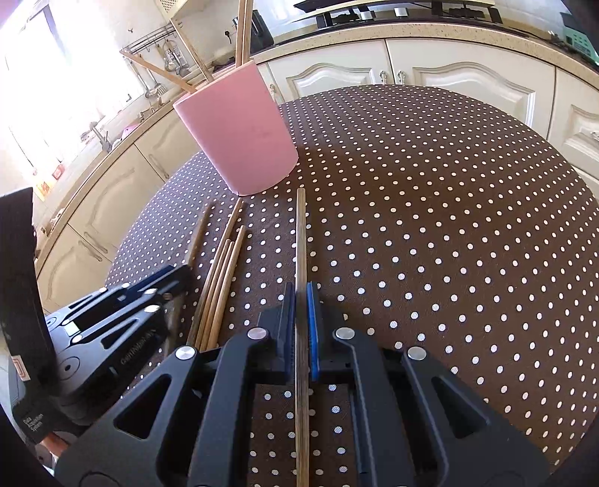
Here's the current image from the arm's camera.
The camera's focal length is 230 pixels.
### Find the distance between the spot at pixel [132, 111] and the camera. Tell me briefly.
Roughly 0.999 m.

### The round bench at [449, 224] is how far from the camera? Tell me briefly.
0.125 m.

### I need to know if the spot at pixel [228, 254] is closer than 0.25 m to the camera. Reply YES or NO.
YES.

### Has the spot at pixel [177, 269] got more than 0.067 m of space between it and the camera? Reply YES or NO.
YES.

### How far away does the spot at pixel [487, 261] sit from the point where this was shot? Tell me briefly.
About 0.100 m.

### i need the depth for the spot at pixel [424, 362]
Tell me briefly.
Close to 0.061 m.

